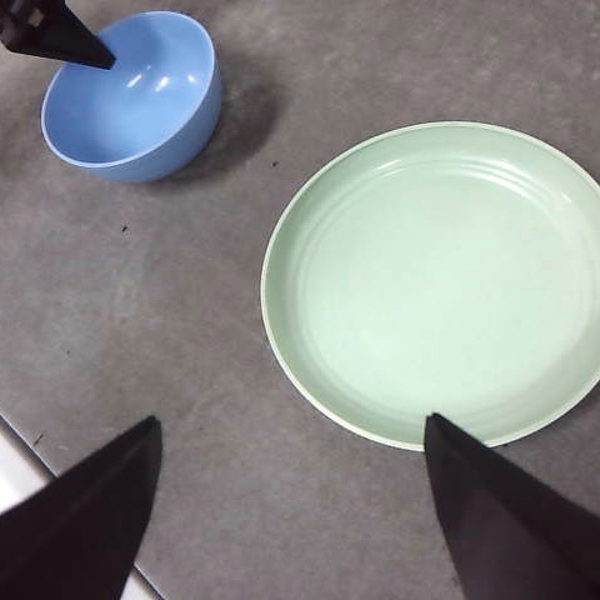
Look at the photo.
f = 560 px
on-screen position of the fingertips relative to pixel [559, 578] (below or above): Above.
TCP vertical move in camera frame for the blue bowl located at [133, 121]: Up.
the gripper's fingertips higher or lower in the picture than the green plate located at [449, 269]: Lower.
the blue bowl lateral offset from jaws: Left: 5 in.
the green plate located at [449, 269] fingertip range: 9 in.
